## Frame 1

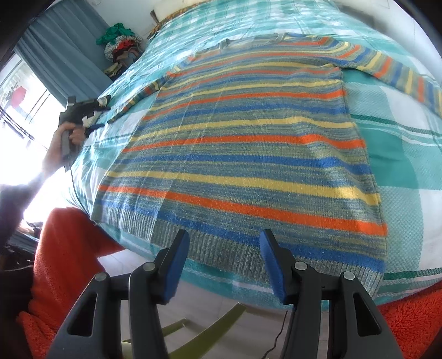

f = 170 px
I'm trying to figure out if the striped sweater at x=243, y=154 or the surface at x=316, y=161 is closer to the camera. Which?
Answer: The surface at x=316, y=161
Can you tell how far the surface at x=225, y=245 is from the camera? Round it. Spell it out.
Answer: Fourteen centimetres
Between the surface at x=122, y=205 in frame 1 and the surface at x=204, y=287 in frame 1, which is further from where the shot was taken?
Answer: The surface at x=122, y=205 in frame 1
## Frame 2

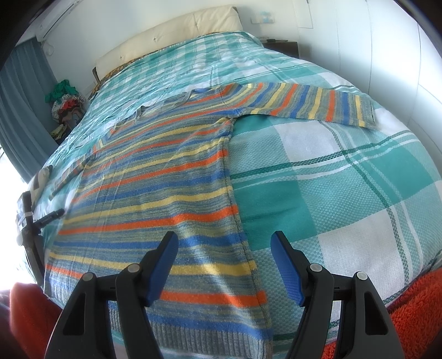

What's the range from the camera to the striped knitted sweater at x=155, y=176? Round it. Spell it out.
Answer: Twenty-three centimetres
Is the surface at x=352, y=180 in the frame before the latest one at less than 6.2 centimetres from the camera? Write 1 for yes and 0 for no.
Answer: 0
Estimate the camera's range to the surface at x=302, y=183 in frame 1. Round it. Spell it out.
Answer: Thirteen centimetres
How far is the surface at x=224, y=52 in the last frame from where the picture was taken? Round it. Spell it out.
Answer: Eighty-seven centimetres
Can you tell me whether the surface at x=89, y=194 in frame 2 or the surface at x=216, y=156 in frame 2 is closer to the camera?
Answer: The surface at x=216, y=156 in frame 2
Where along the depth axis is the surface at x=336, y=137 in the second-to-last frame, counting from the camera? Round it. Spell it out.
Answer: Thirteen centimetres
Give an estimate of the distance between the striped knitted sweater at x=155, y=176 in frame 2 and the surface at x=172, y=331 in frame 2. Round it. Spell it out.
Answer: Nineteen centimetres
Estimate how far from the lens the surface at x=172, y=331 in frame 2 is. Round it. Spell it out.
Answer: Ten centimetres
